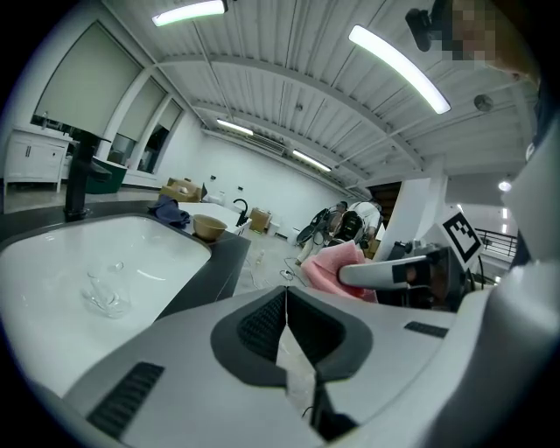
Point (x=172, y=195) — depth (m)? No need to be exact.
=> 2.18 meters
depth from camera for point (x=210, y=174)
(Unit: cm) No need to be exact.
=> 445 centimeters
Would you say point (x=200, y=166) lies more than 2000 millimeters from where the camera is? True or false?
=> true
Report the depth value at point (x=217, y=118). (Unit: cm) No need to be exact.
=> 303 centimeters
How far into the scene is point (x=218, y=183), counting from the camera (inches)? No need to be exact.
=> 179 inches
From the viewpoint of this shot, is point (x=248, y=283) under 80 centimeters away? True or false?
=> false
